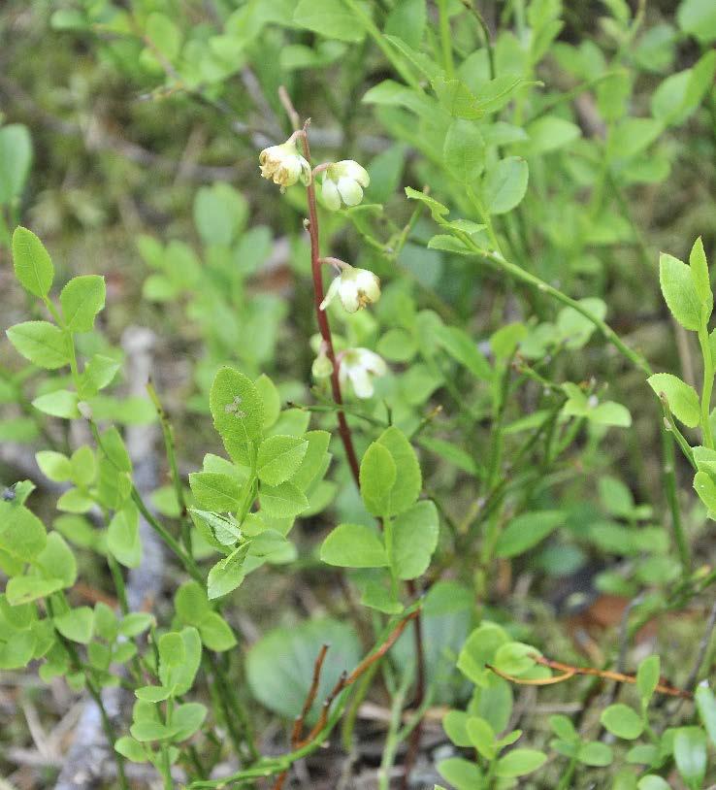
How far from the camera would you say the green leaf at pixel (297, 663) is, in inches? Approximately 20.3 inches.
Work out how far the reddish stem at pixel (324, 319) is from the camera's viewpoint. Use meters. Approximately 0.395 meters.
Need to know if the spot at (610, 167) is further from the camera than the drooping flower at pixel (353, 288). Yes.
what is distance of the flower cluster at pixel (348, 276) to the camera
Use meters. Approximately 0.380 meters.
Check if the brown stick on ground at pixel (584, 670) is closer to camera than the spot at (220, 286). Yes.
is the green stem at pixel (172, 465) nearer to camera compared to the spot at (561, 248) Yes.
